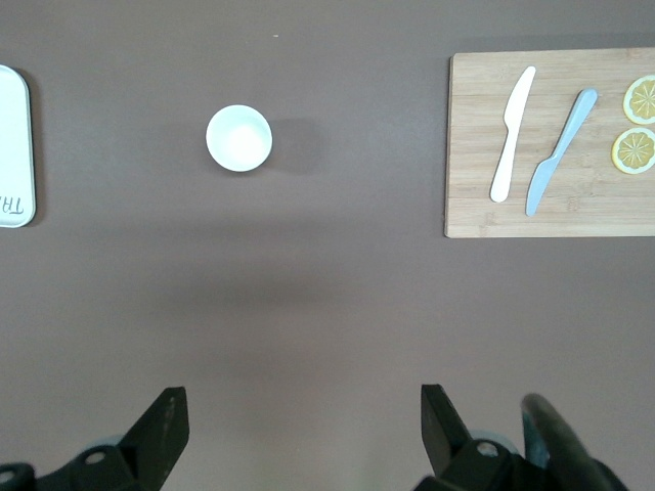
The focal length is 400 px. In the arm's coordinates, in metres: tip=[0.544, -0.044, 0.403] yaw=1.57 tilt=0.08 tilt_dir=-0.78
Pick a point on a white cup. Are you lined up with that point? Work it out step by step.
White cup: at (239, 138)
Where the gripper would land: (335, 240)
Offset right in the image ≈ -0.119 m
Offset up in the image ≈ 0.138 m
Image right, in the arm's axes = (cos(yaw), sin(yaw)) = (cos(1.57), sin(1.57)) = (0.001, 1.000)
Image up, in the arm's axes = (-sin(yaw), cos(yaw)) = (-1.000, 0.001)
Move = offset right * image right + offset up * image up = -0.119 * (0.001, 1.000) + 0.138 * (-1.000, 0.001) = (-0.138, -0.119) m
Target = tip + move = (0.544, -0.044) + (-0.138, -0.119) = (0.406, -0.163) m
Length of the move = sqrt((-0.138)^2 + (-0.119)^2) = 0.182 m
Lined up (within 0.02 m)? 0.182 >= 0.02, so no
